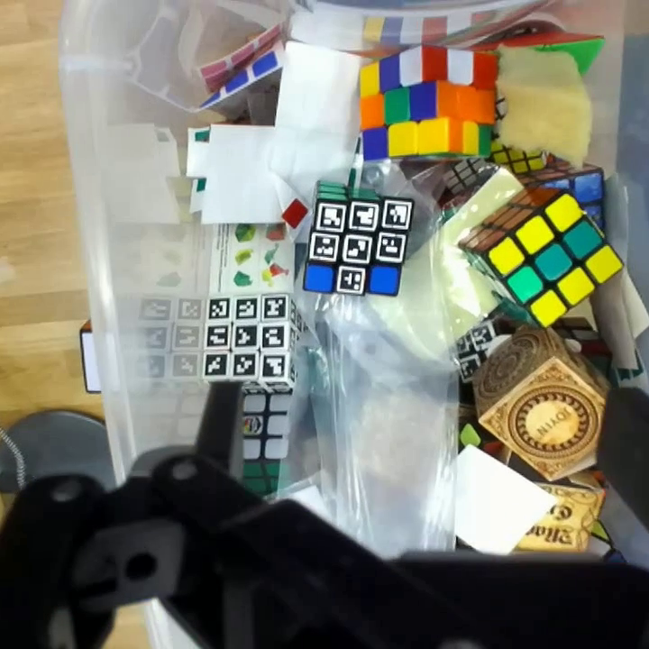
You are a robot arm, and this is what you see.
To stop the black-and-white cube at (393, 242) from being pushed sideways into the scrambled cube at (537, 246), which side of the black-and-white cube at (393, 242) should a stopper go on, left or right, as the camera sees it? right
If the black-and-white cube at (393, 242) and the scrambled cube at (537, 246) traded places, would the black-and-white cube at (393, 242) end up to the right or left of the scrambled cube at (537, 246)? right
